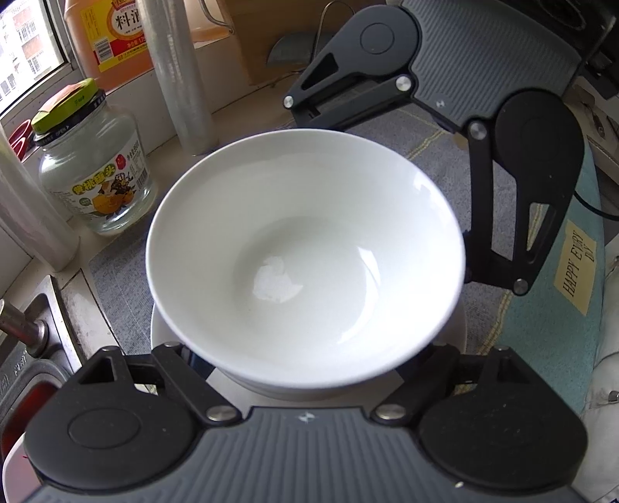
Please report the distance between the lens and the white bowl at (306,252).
13.8 cm
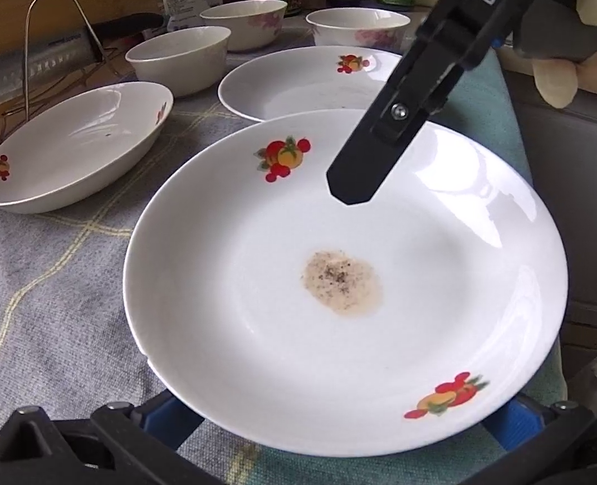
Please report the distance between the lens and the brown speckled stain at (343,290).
17.6 cm
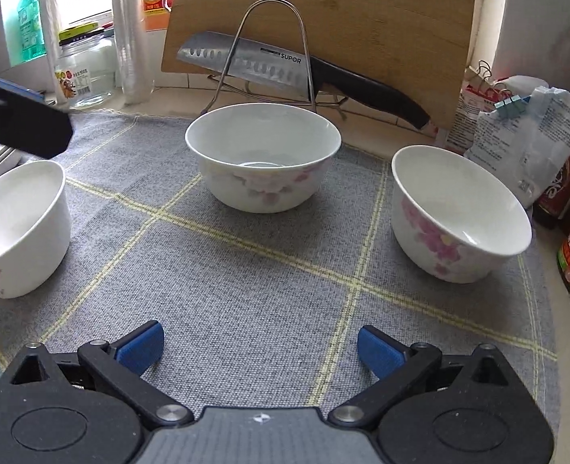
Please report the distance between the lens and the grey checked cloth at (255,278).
17.6 cm
